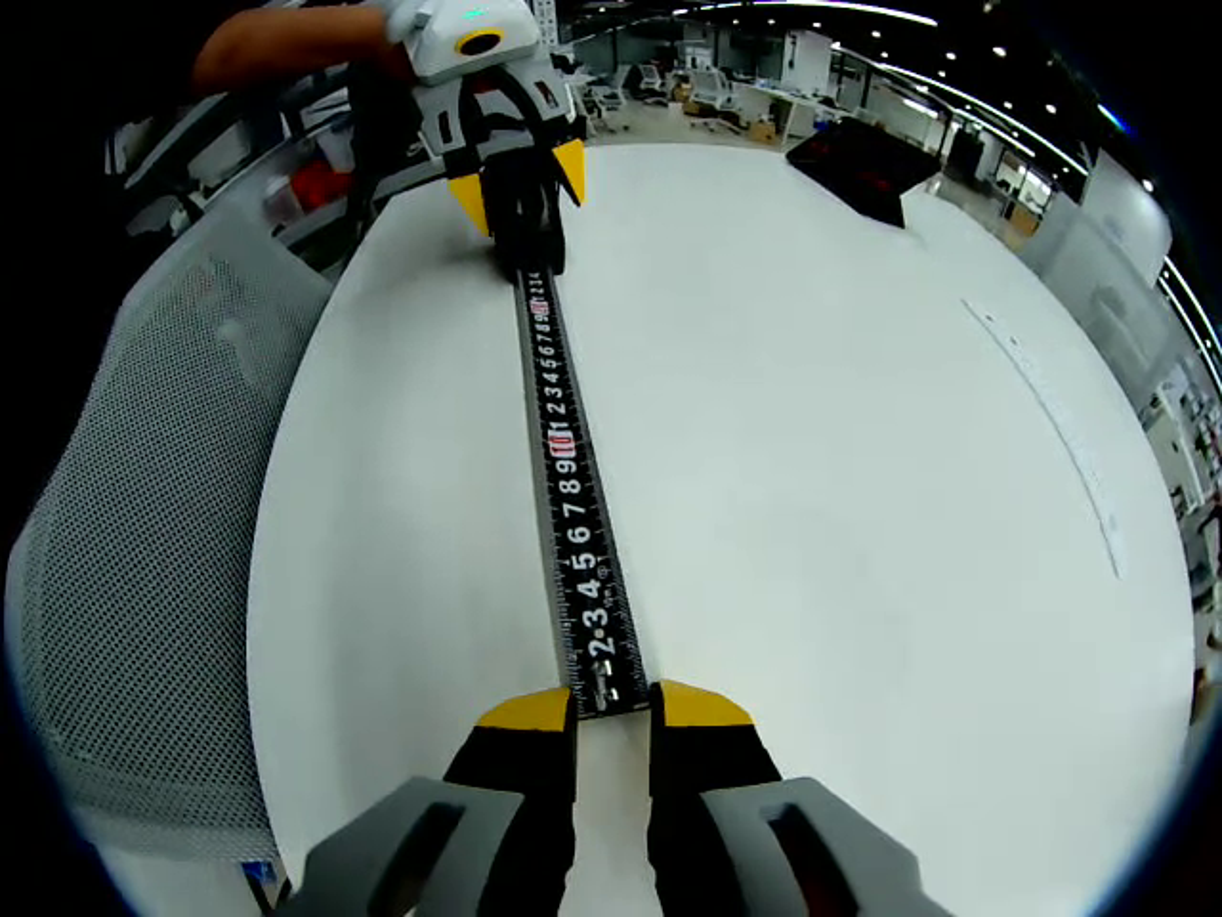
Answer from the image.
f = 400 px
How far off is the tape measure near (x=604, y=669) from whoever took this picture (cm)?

11.7

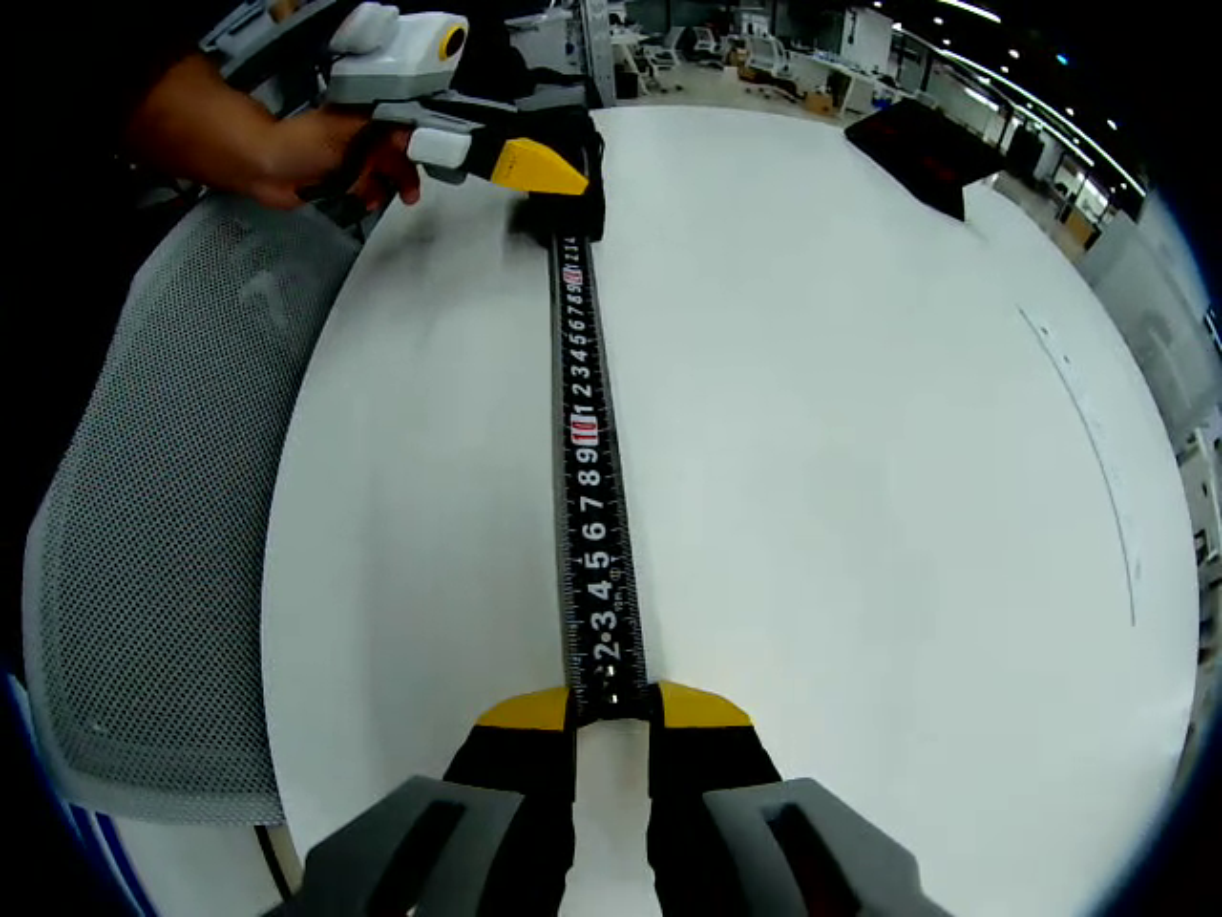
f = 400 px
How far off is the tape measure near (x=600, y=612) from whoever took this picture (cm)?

11.5

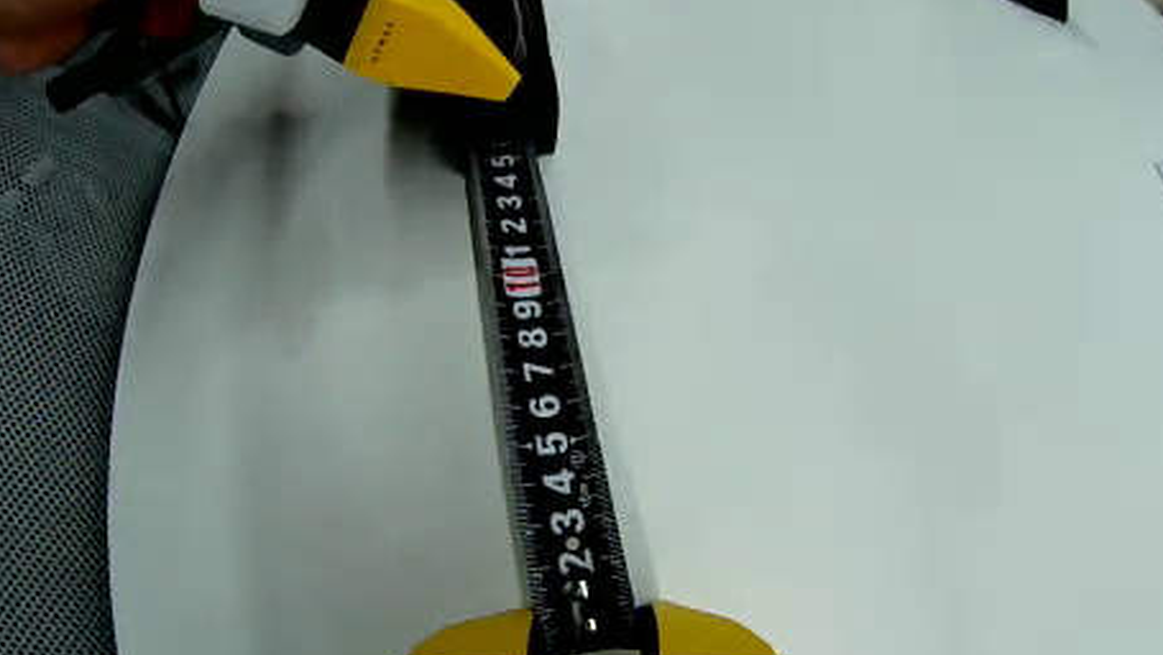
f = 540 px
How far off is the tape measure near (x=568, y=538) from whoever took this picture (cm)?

11.2

